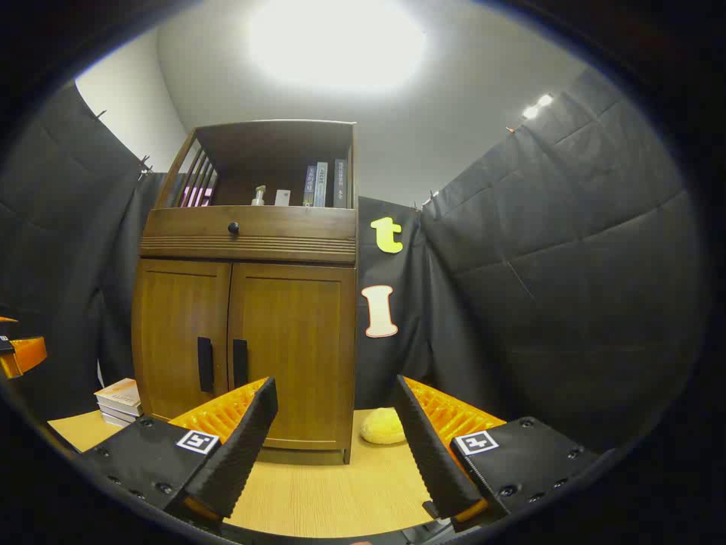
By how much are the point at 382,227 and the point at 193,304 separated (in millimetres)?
1220

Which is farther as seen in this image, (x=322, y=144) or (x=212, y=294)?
(x=322, y=144)

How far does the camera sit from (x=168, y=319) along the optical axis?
1.496 ft

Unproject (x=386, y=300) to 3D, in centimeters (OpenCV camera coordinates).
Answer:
(13.3, 17.6, 131.6)

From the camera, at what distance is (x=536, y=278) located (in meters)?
0.664

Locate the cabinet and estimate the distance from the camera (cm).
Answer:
[246,333], 49.6 cm

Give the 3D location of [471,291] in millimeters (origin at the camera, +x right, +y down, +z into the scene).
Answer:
(479, 89, 988)

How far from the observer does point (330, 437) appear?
46.9 cm

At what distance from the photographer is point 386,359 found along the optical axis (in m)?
1.237

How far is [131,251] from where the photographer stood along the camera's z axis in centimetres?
81.1

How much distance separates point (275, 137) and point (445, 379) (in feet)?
4.583

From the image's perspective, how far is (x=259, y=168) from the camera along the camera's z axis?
35.74 inches

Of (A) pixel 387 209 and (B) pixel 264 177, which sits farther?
(A) pixel 387 209

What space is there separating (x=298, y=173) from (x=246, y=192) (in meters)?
0.250

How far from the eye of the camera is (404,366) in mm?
1221

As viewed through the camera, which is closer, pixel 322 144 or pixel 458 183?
pixel 322 144

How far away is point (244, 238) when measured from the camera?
54.2 centimetres

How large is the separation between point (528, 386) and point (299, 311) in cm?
83.6
